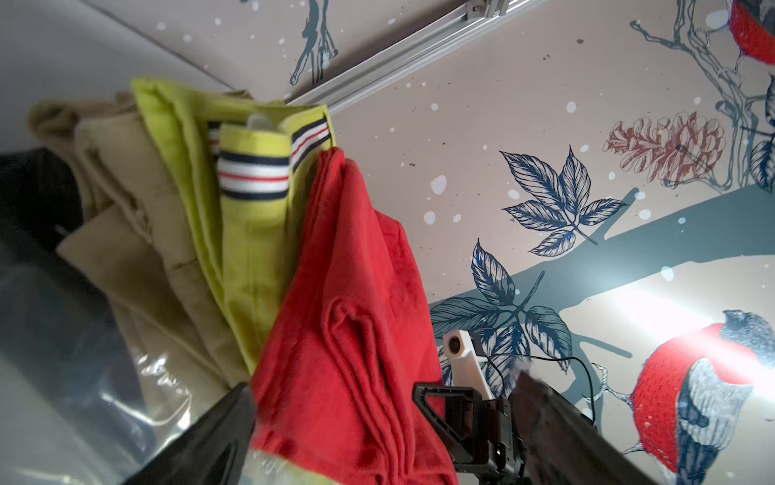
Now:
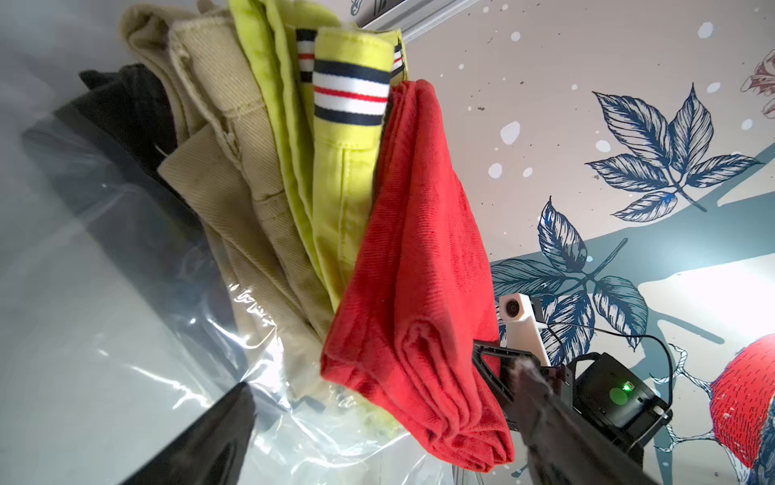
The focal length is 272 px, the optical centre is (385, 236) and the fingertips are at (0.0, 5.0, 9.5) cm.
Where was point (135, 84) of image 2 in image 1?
[40, 169]
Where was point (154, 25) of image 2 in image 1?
[65, 115]
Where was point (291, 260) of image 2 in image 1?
[207, 324]
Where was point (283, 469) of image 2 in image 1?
out of view
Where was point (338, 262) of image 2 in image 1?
[252, 323]
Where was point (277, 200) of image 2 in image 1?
[190, 268]
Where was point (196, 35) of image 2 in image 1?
[103, 131]
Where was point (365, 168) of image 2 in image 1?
[272, 237]
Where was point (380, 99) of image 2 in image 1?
[280, 179]
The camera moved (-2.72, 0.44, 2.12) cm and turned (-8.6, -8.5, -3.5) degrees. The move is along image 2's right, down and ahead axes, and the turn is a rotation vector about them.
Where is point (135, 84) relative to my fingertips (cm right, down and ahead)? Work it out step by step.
Same point in image 1: (40, 169)
Lens distortion: small, but non-square pixels can throw off triangulation
Depth by eye ≈ 12.0 cm
Right of the camera ≈ -11.1 cm
Down from the camera ≈ -6.3 cm
Offset = (right, down, depth) - fingertips = (-11.1, -6.3, 12.0) - (0.0, 5.0, 9.5) = (-11.1, -11.3, 2.5) cm
Between the fingers? no
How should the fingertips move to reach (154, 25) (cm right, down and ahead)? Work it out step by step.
Same point in image 1: (65, 115)
Lens distortion: small, but non-square pixels can throw off triangulation
Depth by eye ≈ 11.6 cm
Right of the camera ≈ -9.9 cm
Down from the camera ≈ -8.5 cm
Offset = (right, down, depth) - fingertips = (-9.9, -8.5, 11.6) - (0.0, 5.0, 9.5) = (-9.9, -13.5, 2.1) cm
Between the fingers? no
